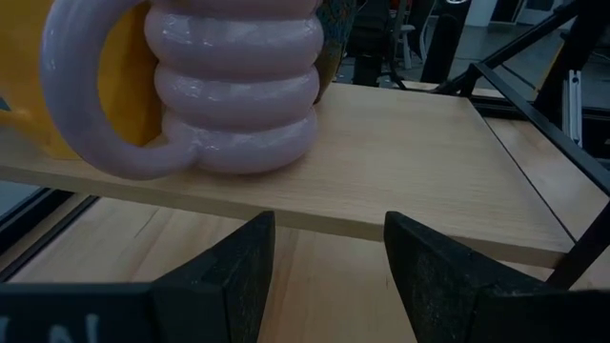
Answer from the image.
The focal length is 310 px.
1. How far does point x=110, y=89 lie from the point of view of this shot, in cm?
15.9cm
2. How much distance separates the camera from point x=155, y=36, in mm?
134mm
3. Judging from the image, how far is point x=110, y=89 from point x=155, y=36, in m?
0.047m
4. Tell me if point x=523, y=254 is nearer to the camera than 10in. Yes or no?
yes
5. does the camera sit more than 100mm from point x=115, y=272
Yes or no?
yes
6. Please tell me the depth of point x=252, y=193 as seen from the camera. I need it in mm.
159mm
